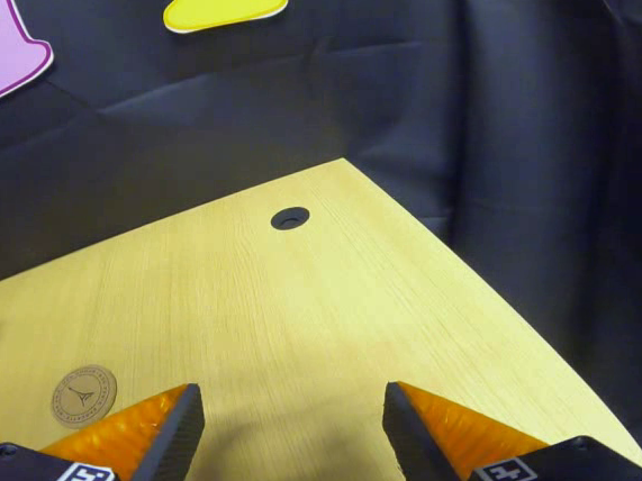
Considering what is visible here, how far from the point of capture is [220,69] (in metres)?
0.426

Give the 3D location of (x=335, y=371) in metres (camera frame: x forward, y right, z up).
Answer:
(0.275, 0.014, -0.119)

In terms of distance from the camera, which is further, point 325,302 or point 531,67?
point 531,67

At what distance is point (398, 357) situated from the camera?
275 millimetres

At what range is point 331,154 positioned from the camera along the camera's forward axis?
598mm

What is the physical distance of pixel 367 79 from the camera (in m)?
0.509

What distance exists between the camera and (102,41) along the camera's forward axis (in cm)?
32.9

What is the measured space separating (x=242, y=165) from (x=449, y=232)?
1.350 feet

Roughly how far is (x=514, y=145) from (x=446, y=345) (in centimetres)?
37.6

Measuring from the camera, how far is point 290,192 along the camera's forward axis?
54.9 cm

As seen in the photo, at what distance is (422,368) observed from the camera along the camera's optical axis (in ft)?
0.854

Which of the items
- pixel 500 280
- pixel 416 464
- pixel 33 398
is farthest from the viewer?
pixel 500 280

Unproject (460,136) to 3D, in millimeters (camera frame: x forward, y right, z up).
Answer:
(554, 237, 195)

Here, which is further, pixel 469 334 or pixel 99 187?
pixel 99 187

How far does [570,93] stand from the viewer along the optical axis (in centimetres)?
37.1

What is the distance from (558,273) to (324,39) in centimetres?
55.5

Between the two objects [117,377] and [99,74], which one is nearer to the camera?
[117,377]

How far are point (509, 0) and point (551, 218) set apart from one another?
375 mm

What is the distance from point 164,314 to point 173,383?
0.355ft

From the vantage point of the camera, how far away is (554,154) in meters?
0.436

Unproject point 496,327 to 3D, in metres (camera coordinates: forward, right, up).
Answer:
(0.274, 0.150, -0.083)

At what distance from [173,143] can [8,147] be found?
0.257 m

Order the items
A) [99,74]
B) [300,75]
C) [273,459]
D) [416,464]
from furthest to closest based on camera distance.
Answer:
[300,75], [99,74], [273,459], [416,464]
